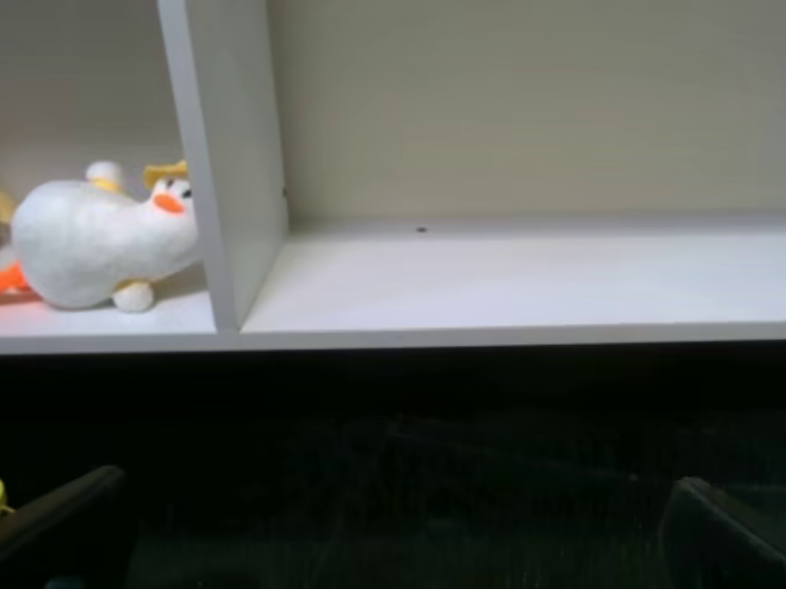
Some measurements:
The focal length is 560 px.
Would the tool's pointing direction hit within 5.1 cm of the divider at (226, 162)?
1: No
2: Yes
1
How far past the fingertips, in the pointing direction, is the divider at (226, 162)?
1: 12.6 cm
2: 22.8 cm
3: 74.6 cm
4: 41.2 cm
2
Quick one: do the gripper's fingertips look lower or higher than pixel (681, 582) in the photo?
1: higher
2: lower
1
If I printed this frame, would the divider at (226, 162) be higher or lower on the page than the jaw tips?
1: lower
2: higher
2
